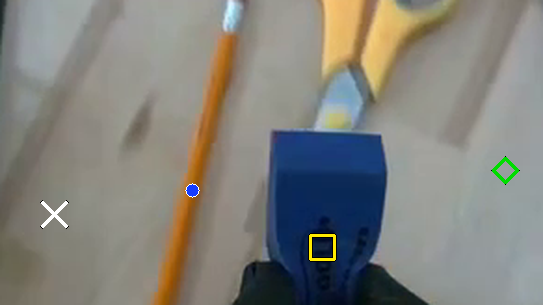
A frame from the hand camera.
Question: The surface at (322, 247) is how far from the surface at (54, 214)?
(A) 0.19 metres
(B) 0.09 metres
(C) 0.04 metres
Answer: (A)

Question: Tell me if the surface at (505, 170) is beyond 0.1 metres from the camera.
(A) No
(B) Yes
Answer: (B)

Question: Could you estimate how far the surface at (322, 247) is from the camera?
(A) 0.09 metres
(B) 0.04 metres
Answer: (A)

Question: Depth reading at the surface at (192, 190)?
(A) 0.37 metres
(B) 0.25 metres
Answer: (B)

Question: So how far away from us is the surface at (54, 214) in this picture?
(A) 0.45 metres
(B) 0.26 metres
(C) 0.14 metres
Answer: (B)

